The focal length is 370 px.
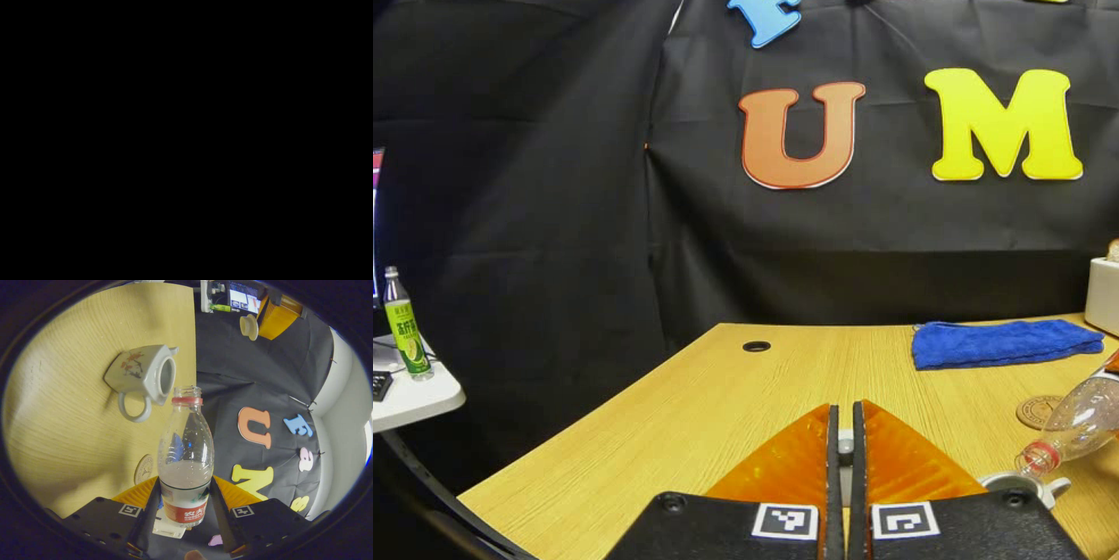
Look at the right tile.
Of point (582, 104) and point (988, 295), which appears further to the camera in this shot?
point (582, 104)

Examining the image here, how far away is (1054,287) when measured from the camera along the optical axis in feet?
1.834

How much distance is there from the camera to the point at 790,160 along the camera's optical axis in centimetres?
77.1

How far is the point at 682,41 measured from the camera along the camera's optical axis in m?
0.865

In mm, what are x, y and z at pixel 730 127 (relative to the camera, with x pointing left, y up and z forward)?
(57, 421, 834)

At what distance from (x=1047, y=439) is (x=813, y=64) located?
3.014 ft

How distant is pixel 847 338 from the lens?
667mm

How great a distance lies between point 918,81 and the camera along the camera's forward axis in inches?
24.12

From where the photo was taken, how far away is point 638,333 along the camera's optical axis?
0.902m

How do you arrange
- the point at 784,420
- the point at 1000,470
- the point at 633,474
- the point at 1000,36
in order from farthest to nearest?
the point at 1000,36 > the point at 784,420 > the point at 633,474 > the point at 1000,470

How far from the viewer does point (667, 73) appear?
0.888 meters

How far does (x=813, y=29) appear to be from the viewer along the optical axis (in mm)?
714

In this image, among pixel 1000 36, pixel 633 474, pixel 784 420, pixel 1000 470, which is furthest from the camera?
pixel 1000 36

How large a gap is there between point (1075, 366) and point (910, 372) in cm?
27.3

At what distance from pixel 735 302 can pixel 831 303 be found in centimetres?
24.3

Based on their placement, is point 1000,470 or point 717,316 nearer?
point 1000,470

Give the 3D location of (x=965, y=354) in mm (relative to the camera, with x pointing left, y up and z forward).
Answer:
(-332, -140, 481)

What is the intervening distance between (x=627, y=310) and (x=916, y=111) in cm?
85.0

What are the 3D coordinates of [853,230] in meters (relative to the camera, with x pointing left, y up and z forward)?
(-0.219, 0.116, 0.718)

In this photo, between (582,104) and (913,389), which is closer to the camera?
(913,389)

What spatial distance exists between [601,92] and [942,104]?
82.3 centimetres

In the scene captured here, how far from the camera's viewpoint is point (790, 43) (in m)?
0.748

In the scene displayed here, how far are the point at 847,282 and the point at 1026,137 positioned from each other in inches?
21.03
